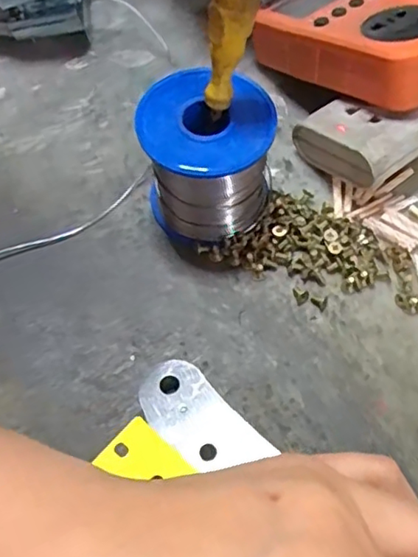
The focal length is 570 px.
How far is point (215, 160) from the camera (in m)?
0.262
